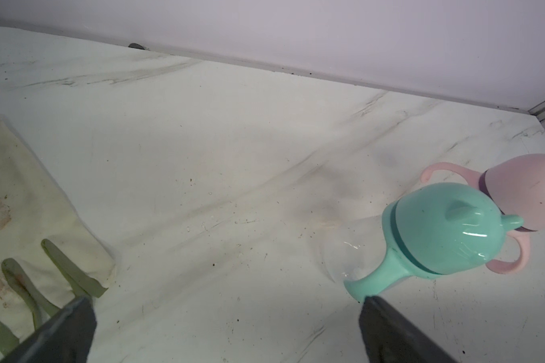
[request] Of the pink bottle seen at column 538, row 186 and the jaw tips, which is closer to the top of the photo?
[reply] The pink bottle seen at column 538, row 186 is nearer the top of the photo than the jaw tips.
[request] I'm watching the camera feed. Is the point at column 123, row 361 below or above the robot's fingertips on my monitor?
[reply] In the image, the point at column 123, row 361 is below the robot's fingertips.
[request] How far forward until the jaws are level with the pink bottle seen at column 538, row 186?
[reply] About 15.3 centimetres, forward only.
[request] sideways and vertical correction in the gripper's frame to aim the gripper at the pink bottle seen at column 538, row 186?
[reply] It's 28.8 centimetres right and 4.8 centimetres down in the gripper's frame.
